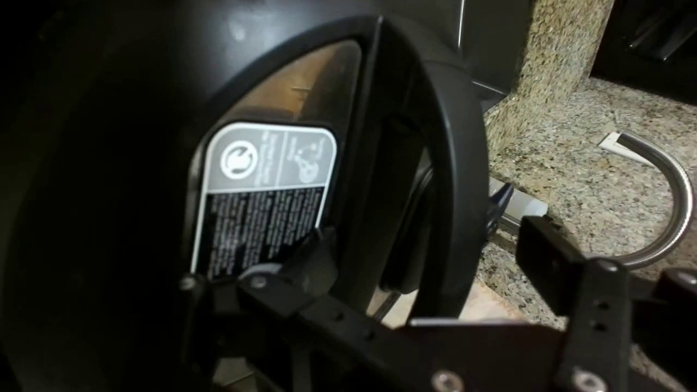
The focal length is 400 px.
The spot at pixel [393, 347] is how far from the camera? Measure in millimetres. Answer: Around 80 millimetres
i need the depth for the handle at pixel [465, 174]
Measure in millimetres. Answer: Around 128 millimetres
How far is the handle at pixel [465, 174] to the spot at pixel [178, 194]? Measure in millimetres. Answer: Around 87 millimetres
Where along the depth axis is the spot at pixel [353, 76], counting from the camera? Measure in millimetres. Answer: Around 141 millimetres
